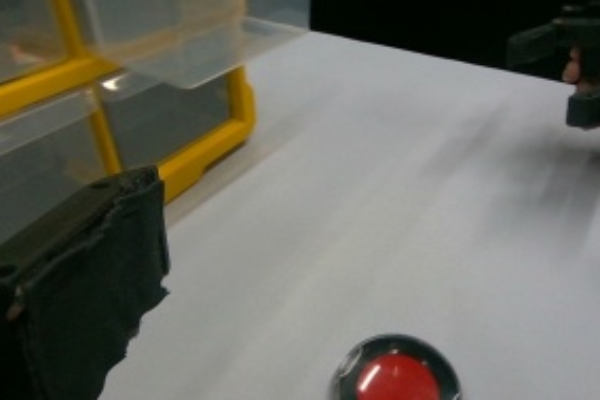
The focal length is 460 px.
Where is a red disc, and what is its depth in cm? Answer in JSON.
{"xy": [396, 386], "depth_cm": 22.2}
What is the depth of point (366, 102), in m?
0.493
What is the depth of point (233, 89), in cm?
38.4
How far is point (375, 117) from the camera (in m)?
0.466
